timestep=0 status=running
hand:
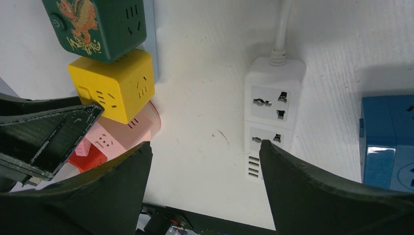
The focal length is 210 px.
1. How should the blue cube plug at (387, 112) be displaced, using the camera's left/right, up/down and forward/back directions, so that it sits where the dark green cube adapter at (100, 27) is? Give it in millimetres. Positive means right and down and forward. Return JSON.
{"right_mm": -216, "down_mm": -66, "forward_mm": 9}
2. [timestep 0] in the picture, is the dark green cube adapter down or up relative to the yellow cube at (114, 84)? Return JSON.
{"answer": "up"}
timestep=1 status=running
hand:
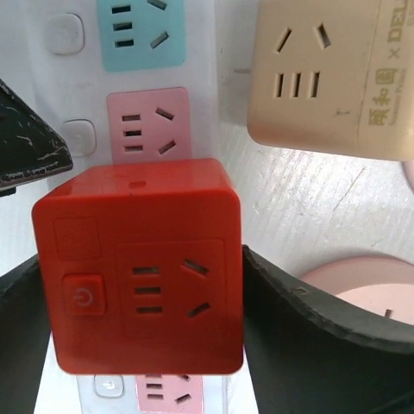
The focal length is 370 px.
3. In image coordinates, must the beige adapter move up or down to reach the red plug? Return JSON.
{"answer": "down"}
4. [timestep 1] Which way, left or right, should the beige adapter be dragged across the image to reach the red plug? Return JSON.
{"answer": "left"}
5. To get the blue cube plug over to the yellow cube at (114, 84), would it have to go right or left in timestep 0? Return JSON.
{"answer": "left"}
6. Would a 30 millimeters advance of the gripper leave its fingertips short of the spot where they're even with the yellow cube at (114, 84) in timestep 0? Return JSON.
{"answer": true}
